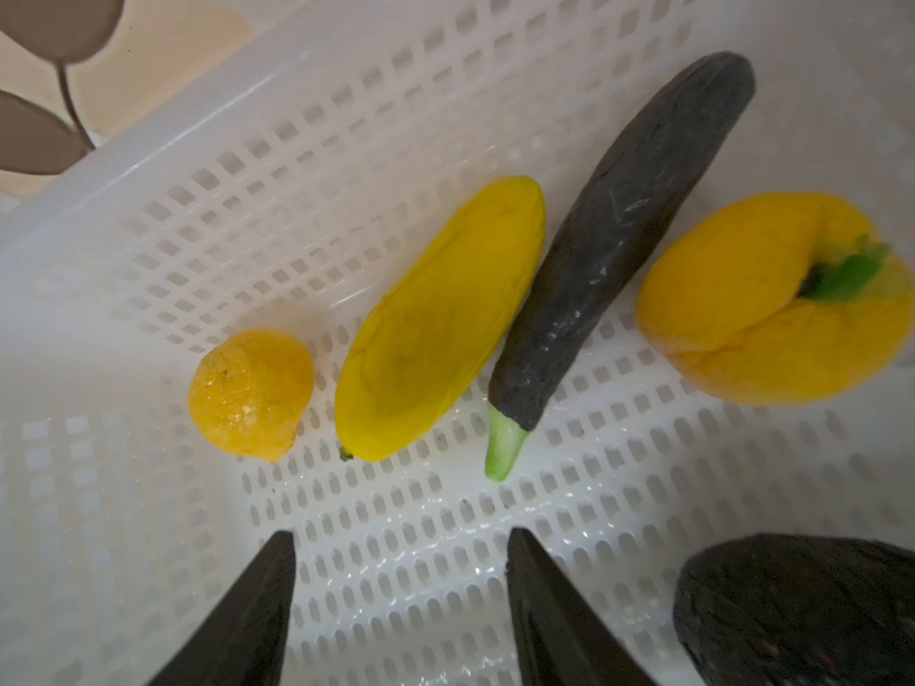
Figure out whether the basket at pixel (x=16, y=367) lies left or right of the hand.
left
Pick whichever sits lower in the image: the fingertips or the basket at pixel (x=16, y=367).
the fingertips
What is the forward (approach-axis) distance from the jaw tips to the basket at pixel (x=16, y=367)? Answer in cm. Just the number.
6.8
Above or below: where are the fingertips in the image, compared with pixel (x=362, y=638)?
above
